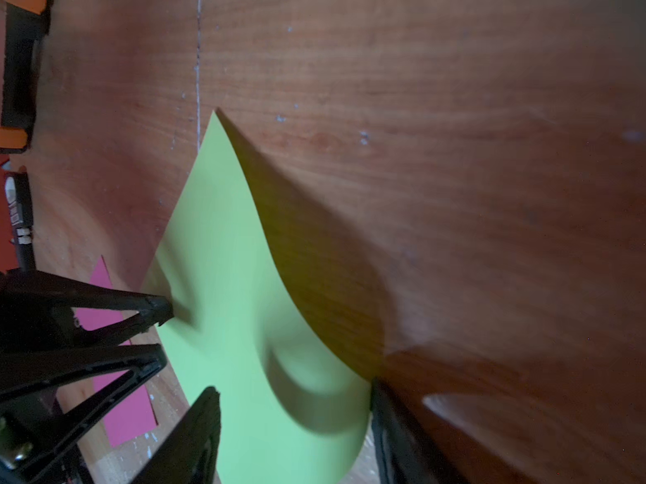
Which half of the frame is the better place to drop a tool that must not touch the part of the paper at (129, 420), right or left? Format: JSON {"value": "right"}
Hit the paper at (129, 420) from its left side, as seen in the image: would it move toward the picture's middle? Format: JSON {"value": "yes"}
